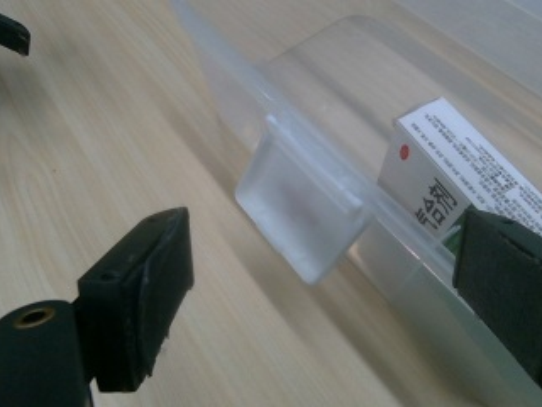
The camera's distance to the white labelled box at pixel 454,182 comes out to 148 mm.
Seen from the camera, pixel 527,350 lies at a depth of 71 mm.
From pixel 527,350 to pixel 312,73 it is 277 mm.
